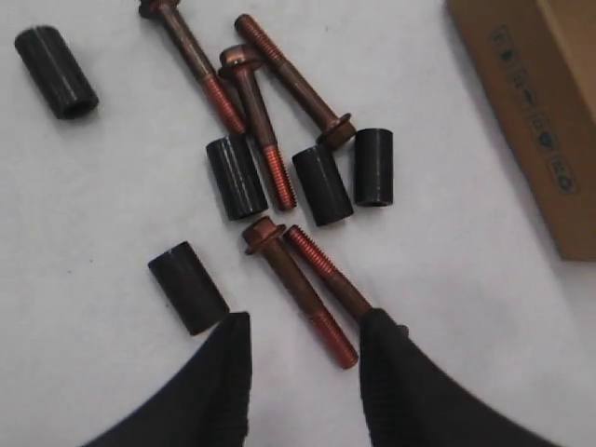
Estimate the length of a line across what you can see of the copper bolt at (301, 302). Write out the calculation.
Actual span ~ 6.5 cm
Edges: (256, 222), (329, 350)
Span in pixels = sqrt((329 - 256)**2 + (350 - 222)**2) = 147 px
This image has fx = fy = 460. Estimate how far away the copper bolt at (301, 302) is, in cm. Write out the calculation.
Depth = focal length * actual span / span in pixels = 460 * 6.5 / 147 = 20.3 cm
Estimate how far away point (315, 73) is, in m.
0.22
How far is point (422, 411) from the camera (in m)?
0.07
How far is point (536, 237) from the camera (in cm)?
23.9
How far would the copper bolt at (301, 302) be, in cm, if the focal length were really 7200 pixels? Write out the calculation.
Depth = focal length * actual span / span in pixels = 7200 * 6.5 / 147 = 318.4 cm
